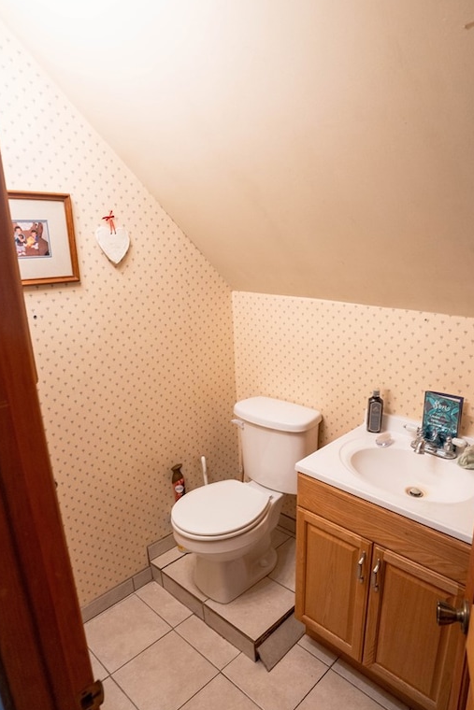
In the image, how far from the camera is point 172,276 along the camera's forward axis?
6.82 feet

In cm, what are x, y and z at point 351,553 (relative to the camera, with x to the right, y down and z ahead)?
(40, 69, 145)

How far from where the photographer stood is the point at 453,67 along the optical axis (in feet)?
3.05

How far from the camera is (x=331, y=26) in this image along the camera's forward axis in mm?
997

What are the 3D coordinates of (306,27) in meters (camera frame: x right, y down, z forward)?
(0.16, -0.74, 1.03)

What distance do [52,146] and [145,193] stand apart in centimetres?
40

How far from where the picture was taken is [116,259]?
1.85 m

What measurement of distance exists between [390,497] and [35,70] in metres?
1.86

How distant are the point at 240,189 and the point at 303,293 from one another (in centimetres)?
59

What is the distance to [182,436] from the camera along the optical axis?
2.25 metres

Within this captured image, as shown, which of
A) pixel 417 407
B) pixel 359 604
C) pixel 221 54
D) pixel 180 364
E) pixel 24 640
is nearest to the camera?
pixel 24 640

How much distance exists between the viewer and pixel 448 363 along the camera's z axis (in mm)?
1604

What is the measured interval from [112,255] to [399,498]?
1.43 meters

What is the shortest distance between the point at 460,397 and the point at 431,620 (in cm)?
77

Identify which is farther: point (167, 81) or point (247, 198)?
point (247, 198)

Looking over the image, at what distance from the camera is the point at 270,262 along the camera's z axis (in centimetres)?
194

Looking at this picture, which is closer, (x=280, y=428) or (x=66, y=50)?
(x=66, y=50)

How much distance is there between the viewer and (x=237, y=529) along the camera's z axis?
1.76 m

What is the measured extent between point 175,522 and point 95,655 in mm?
644

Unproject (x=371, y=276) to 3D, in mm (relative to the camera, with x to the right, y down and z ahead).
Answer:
(509, -294, 1646)

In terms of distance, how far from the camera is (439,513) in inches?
48.5

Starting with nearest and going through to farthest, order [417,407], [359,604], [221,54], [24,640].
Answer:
[24,640], [221,54], [359,604], [417,407]

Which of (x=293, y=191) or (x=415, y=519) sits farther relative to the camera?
(x=293, y=191)
